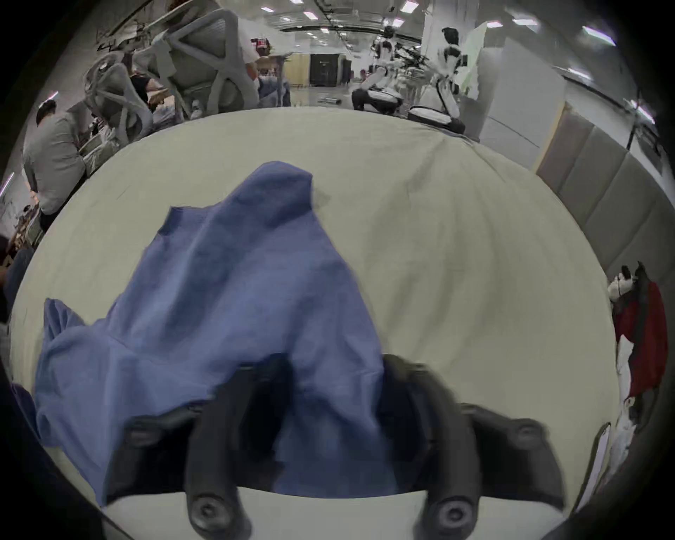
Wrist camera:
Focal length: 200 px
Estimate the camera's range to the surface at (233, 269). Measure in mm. Its depth is about 134 mm.
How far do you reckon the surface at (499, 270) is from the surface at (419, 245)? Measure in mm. Straight line: 94 mm.
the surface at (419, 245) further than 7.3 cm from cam Yes
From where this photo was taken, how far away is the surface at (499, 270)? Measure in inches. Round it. About 6 in.
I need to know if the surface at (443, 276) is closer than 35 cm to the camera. Yes
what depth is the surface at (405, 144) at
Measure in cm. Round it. 32 cm, roughly.
